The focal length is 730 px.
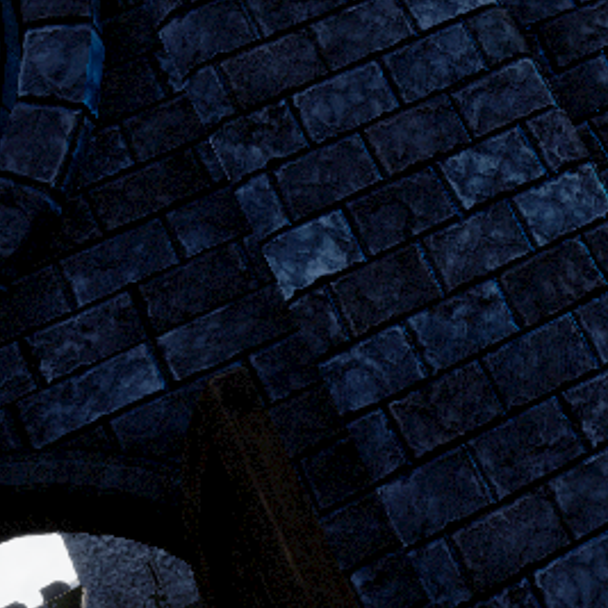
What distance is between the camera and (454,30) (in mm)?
2150

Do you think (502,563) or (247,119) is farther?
(247,119)

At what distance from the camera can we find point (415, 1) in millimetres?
2179

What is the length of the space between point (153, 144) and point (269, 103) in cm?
60

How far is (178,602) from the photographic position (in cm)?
4486

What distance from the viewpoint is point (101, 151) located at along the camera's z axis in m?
2.61

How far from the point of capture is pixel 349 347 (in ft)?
6.58

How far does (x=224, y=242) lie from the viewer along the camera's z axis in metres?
2.51

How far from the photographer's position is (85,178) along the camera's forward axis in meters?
2.60

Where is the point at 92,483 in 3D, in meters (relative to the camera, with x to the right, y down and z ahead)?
(-0.60, 0.52, 2.27)

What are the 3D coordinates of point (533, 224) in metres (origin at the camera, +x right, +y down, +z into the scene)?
(0.67, -0.23, 2.01)

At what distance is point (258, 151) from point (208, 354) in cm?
69

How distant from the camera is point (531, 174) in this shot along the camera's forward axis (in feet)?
6.70

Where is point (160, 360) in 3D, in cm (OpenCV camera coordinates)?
(-44, 18, 245)

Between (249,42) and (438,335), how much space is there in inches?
40.9

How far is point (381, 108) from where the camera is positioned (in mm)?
2125

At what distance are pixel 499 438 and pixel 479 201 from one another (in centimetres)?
67

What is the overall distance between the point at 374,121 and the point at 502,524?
1186 mm

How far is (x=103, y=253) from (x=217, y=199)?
16.1 inches
